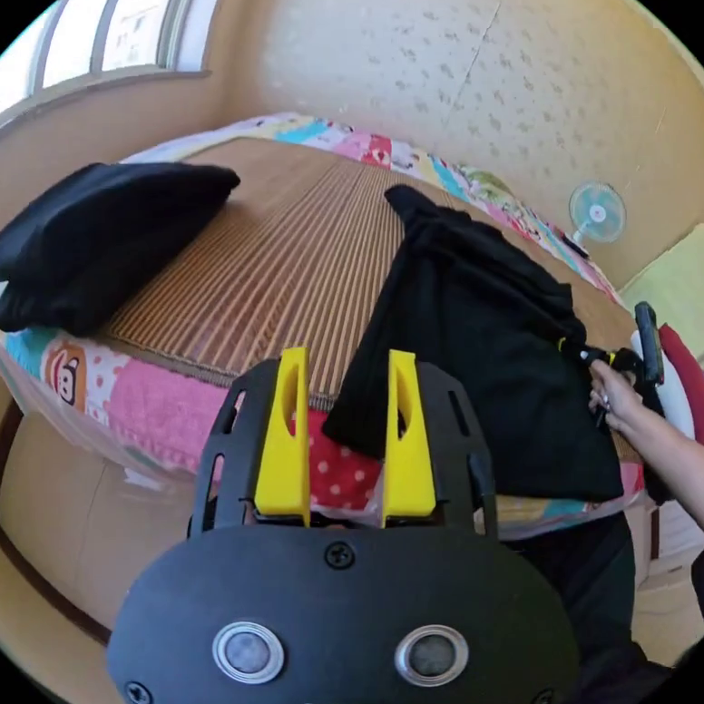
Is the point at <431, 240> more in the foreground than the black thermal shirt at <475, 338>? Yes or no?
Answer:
No.
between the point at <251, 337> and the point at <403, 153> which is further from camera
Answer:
The point at <403, 153>.
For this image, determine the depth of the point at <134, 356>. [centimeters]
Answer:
21.9 centimetres.
